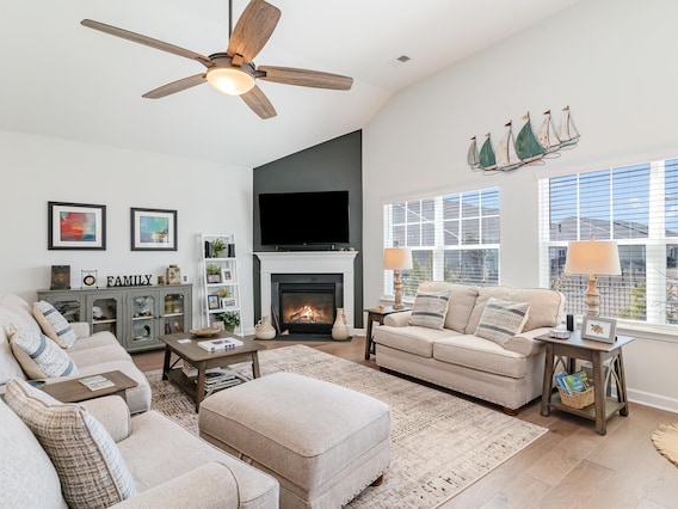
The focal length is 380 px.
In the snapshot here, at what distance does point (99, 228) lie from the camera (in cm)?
495

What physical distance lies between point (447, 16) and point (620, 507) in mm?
3930

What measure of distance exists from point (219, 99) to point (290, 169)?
71.9 inches

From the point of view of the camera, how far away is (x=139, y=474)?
4.66 ft

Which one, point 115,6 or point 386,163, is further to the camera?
point 386,163

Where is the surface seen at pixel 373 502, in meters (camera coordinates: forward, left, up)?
(1.96, -0.17, -1.27)

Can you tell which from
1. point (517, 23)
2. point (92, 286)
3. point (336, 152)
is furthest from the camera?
point (336, 152)

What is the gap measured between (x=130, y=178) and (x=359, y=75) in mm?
3315

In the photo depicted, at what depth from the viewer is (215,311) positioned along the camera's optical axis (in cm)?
565

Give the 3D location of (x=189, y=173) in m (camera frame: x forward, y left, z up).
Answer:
(5.69, 2.22, 1.19)

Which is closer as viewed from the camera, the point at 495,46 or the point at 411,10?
the point at 411,10

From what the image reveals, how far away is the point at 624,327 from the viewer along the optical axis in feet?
10.9

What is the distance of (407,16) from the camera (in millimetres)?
3552

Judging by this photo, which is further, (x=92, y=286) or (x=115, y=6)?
(x=92, y=286)

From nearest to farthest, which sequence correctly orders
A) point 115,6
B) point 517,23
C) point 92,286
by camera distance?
point 115,6
point 517,23
point 92,286

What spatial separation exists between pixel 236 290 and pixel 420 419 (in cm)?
380

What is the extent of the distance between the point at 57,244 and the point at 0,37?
2319 mm

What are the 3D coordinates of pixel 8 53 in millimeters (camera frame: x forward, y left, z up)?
(3329, 2850, 1737)

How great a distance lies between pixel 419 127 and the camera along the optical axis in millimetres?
5099

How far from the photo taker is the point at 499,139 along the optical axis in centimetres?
424

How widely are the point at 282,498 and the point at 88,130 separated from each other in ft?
15.5

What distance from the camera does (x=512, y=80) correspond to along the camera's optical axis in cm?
411

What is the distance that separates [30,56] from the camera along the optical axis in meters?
3.41
